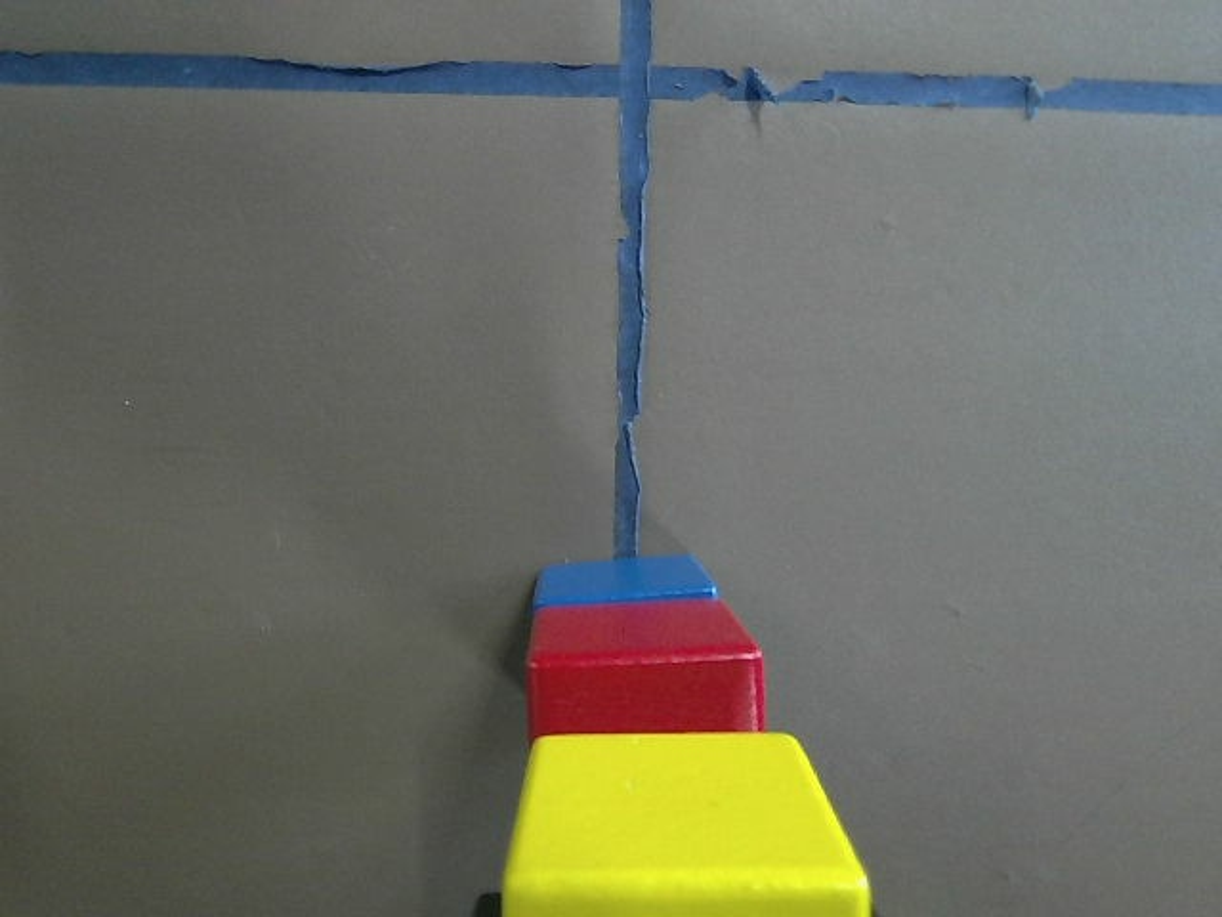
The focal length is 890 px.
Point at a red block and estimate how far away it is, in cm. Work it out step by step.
Pixel: (631, 667)
Endpoints: (529, 671), (762, 664)
Span in pixels = √((762 − 529)² + (671 − 664)²) = 233 px
Actual span ≈ 5.0 cm
Depth = focal length × actual span ÷ span in pixels = 890 × 5.0 ÷ 233 = 19.1 cm
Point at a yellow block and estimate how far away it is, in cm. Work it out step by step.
Pixel: (680, 822)
Endpoints: (516, 825), (839, 825)
Span in pixels = 839 − 516 = 323 px
Actual span ≈ 4.8 cm
Depth = focal length × actual span ÷ span in pixels = 890 × 4.8 ÷ 323 = 13.2 cm
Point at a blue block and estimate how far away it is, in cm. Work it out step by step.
Pixel: (634, 577)
Endpoints: (538, 587), (707, 575)
Span in pixels = √((707 − 538)² + (587 − 575)²) = 169 px
Actual span ≈ 4.8 cm
Depth = focal length × actual span ÷ span in pixels = 890 × 4.8 ÷ 169 = 25.3 cm
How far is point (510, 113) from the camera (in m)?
0.27
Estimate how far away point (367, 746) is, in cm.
28.5
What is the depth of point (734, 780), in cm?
14.5
